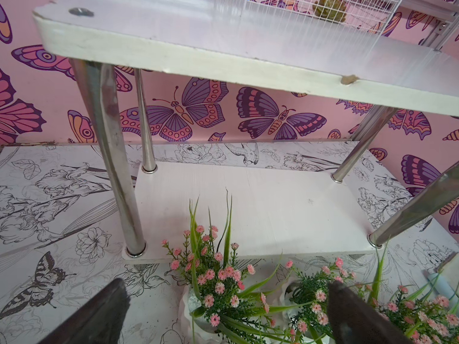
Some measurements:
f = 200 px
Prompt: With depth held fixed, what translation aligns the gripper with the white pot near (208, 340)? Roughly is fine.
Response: left 0.02 m / down 0.20 m

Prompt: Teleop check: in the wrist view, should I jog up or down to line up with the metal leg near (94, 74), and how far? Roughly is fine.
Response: up 0.08 m

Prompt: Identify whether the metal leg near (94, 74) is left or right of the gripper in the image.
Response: left

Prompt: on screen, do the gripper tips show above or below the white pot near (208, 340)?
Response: above

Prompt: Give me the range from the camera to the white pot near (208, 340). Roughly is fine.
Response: 0.25 m

